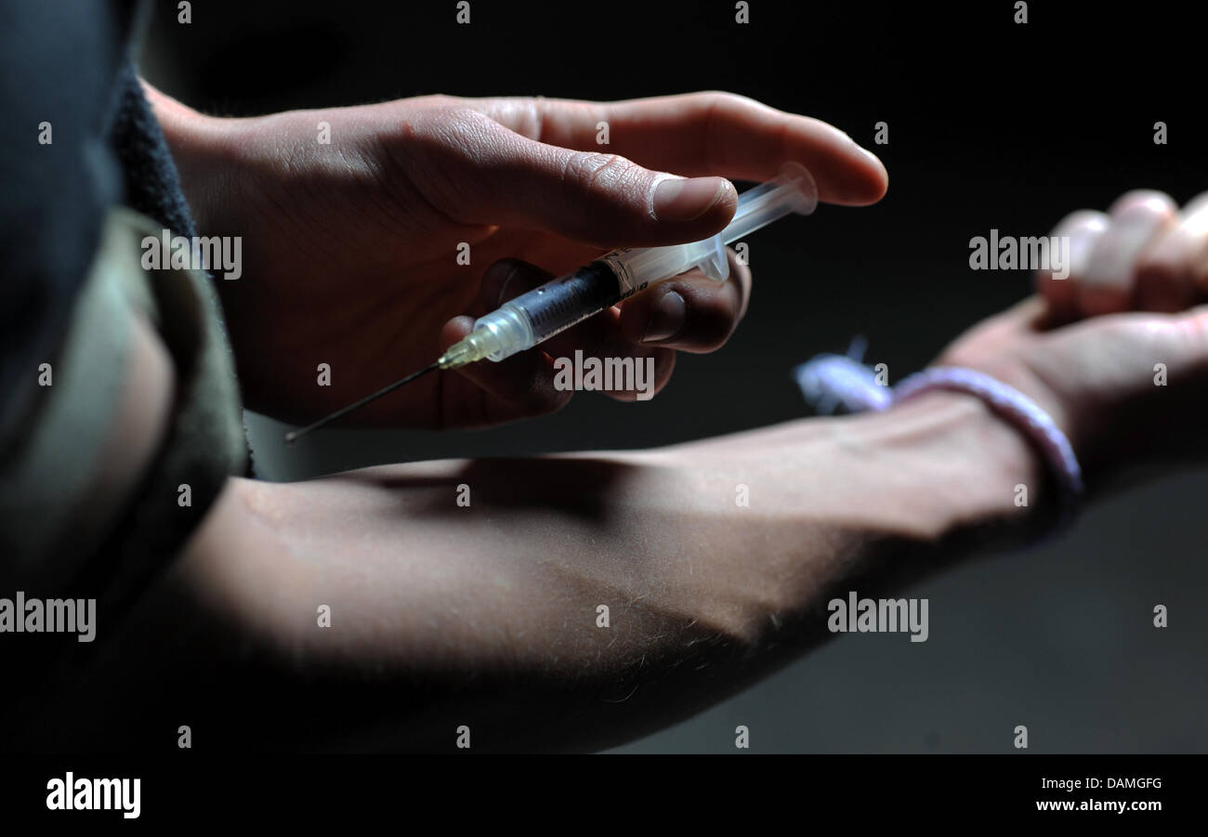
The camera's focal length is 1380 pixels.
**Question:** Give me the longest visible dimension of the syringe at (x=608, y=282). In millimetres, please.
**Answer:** about 135 mm

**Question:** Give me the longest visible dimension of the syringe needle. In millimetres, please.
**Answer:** about 37 mm

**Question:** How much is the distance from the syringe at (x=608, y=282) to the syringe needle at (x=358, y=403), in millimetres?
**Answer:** about 66 mm

